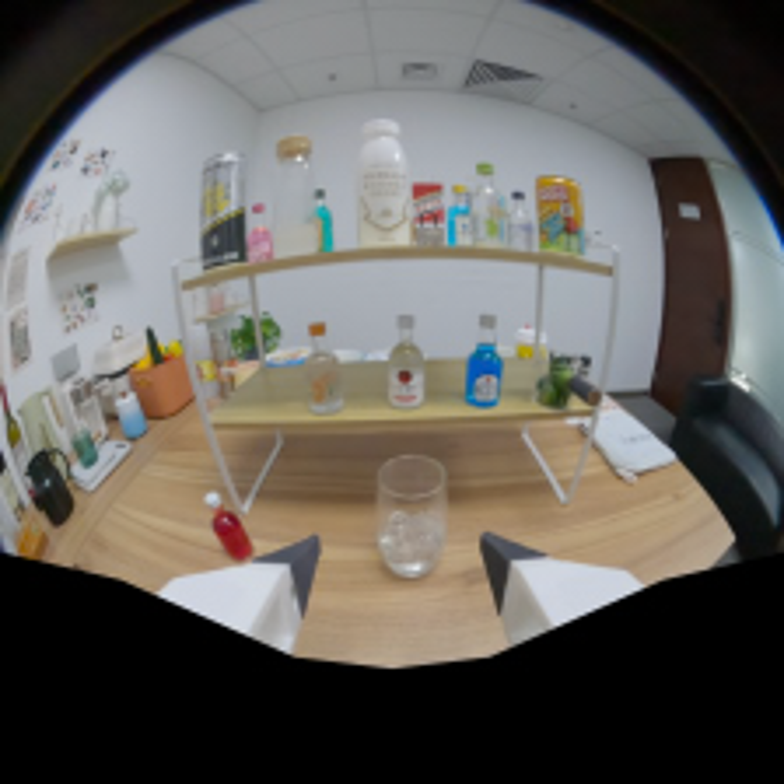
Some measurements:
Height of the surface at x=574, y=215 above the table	377 mm
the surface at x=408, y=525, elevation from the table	101 mm
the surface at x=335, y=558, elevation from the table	0 mm
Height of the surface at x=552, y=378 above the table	196 mm
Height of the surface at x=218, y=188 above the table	425 mm
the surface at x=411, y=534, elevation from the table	89 mm
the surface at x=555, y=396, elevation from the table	176 mm
